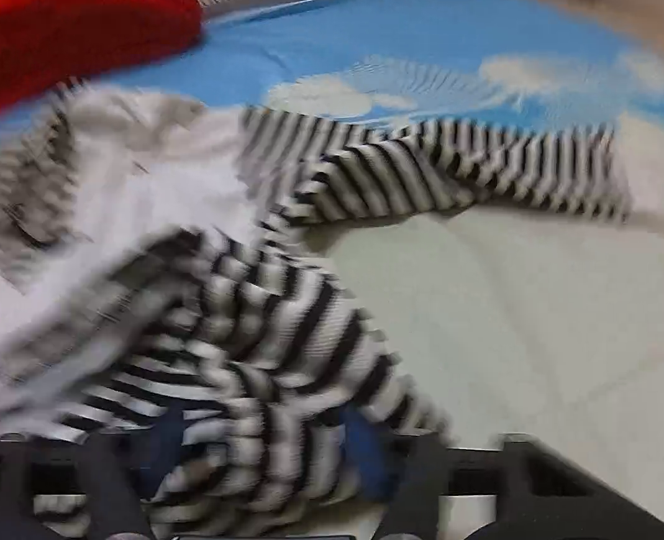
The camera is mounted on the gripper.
[request] Distance from point (304,146) to point (207,89)? (Unit: cm) Answer in JSON.
[reply] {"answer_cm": 28.2}
[request] How far away from the viewer does point (405,54) sit? (Unit: cm) Answer in JSON.
[reply] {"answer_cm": 63.4}
[request] Depth of point (207,89) from the viewer? (Unit: cm) Answer in JSON.
[reply] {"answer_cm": 59.0}
[request] When you look at this picture and think about how far things are from the camera, which would you say is nearer, point (258,225) or point (520,77)? Answer in JSON.
[reply] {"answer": "point (258,225)"}
[request] From this vantage point, how far off is point (304,146)? (Unit: cm) Answer in JSON.
[reply] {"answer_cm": 39.4}
